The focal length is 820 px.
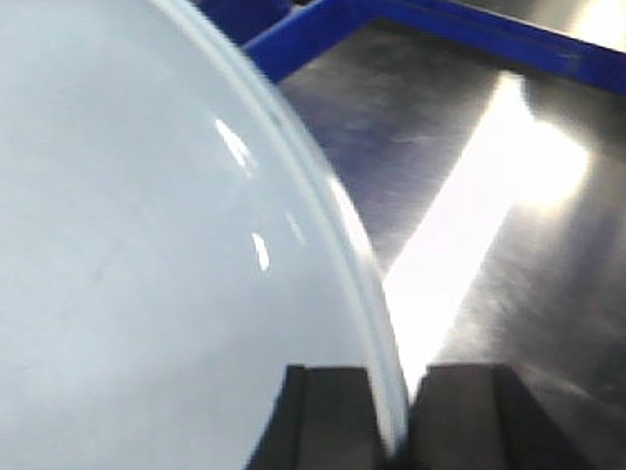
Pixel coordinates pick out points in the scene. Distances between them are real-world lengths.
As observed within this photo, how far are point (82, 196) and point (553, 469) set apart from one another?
95 mm

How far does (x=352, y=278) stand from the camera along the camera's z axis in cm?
10.7

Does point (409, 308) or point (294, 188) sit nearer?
point (294, 188)

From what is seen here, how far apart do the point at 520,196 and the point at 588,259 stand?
0.067m

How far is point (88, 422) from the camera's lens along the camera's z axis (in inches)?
5.96

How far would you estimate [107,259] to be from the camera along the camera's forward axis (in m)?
0.147

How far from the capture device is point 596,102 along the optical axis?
1.904ft

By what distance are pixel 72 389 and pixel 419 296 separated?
12.92 inches

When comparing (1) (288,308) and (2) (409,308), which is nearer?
(1) (288,308)

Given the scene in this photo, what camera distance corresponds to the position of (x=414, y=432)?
0.096 metres

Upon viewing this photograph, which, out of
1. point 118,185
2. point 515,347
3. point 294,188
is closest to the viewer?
point 294,188

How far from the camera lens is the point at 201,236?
0.456ft

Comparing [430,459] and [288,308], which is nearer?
[430,459]

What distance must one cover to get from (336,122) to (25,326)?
473 millimetres

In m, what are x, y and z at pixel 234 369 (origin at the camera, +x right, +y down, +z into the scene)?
(-0.013, 0.022, 0.140)

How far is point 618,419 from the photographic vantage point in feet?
1.272

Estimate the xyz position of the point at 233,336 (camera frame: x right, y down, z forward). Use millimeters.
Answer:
(-13, 17, 140)

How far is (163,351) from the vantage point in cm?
14.5

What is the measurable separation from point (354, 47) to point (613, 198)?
28.7 centimetres

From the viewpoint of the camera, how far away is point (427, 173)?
551mm

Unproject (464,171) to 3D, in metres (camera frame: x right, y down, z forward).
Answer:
(0.101, -0.042, 0.543)

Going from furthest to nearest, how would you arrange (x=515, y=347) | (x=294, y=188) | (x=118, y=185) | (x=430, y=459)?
(x=515, y=347) → (x=118, y=185) → (x=294, y=188) → (x=430, y=459)
